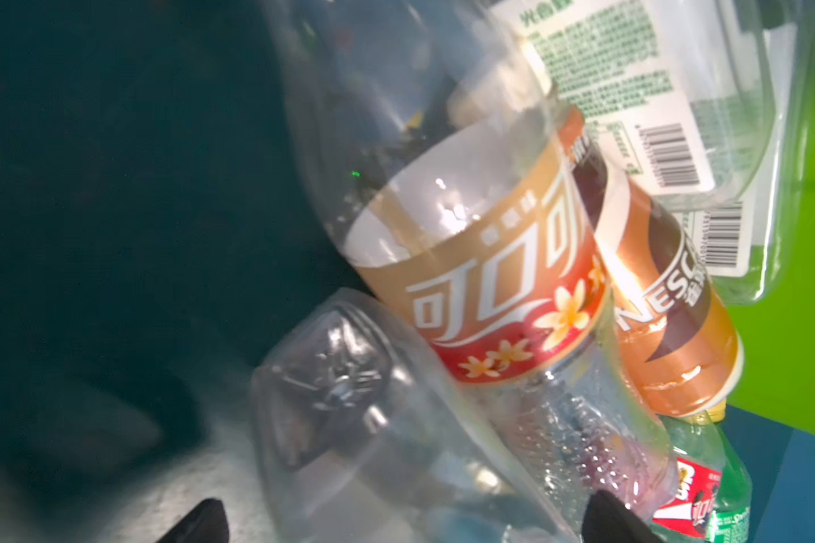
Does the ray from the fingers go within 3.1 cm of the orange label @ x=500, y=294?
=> no
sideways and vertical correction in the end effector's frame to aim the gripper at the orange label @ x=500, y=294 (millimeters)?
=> 24 mm to the right / 48 mm up
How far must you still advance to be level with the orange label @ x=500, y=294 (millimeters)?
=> 15 mm
